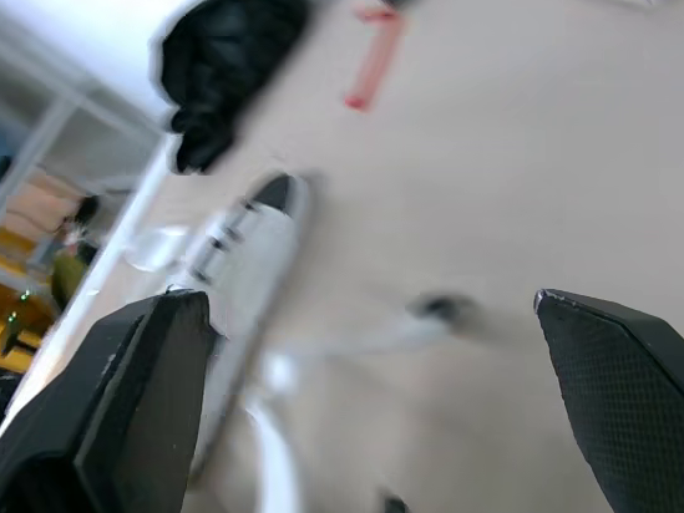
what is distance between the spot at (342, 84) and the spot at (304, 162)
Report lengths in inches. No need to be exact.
~4 inches
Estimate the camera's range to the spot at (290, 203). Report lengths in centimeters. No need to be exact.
~37 centimeters
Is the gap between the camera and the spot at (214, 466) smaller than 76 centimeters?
yep
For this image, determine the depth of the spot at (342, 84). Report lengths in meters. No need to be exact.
~0.47 meters
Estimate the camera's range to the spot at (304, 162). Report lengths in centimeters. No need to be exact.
~43 centimeters
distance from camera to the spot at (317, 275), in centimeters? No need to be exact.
~34 centimeters
